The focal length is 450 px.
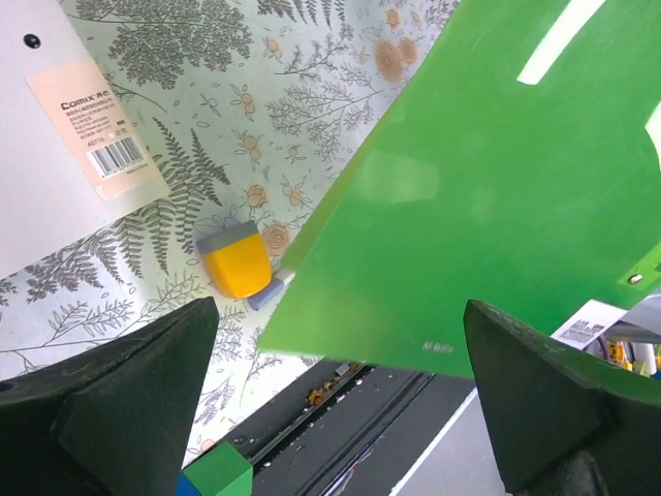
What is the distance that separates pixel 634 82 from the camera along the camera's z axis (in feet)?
0.602

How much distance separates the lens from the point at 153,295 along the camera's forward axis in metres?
0.310

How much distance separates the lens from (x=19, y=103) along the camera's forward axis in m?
0.256

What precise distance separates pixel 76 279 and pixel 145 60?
0.160m

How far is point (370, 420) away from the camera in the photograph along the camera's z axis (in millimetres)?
429

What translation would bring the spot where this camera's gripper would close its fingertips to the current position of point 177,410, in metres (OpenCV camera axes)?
(-0.042, 0.021, -0.035)

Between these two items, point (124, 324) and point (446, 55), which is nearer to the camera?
point (446, 55)

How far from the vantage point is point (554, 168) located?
204 mm

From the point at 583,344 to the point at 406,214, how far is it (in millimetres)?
205

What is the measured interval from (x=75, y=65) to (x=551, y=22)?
263 millimetres

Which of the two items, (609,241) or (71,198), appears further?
(71,198)

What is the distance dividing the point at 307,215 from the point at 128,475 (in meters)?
0.320

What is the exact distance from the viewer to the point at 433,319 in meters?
0.256

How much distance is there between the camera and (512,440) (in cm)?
10.4

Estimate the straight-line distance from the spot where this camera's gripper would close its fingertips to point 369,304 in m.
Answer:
0.088

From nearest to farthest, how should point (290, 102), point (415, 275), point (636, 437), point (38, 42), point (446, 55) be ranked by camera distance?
point (636, 437) → point (446, 55) → point (415, 275) → point (38, 42) → point (290, 102)

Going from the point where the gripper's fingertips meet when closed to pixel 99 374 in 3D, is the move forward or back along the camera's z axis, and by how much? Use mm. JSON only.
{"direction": "back", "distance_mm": 66}

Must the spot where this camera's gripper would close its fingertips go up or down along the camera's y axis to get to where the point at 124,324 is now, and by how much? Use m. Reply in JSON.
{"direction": "down", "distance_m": 0.031}

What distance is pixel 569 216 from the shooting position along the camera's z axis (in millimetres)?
227

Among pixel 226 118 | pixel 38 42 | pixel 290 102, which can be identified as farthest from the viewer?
pixel 290 102

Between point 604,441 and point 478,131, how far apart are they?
14.1 cm

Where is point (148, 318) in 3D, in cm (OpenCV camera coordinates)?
(-12.4, 4.8, 30.7)

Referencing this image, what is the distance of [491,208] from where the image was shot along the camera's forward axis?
0.693ft

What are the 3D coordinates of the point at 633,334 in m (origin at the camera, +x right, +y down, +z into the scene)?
(0.358, 0.102, 0.506)

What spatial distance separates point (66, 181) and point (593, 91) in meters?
0.282

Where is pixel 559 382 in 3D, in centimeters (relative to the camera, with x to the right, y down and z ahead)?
(4.4, 2.6, 8.2)

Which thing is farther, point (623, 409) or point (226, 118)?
point (226, 118)
